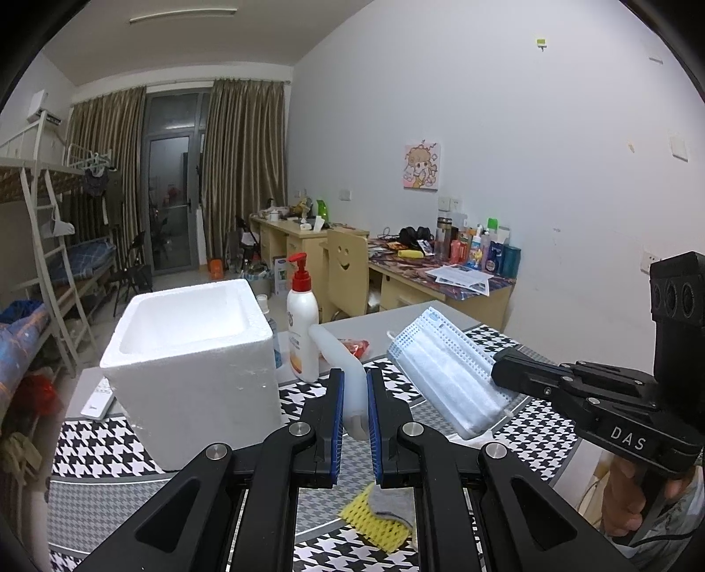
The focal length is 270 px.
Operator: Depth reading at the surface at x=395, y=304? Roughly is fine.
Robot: roughly 44 inches
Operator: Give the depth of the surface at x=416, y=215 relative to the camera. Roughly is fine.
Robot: roughly 65 inches
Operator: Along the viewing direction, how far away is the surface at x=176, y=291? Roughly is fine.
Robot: roughly 12 inches
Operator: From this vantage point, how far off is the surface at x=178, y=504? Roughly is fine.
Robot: roughly 2 inches
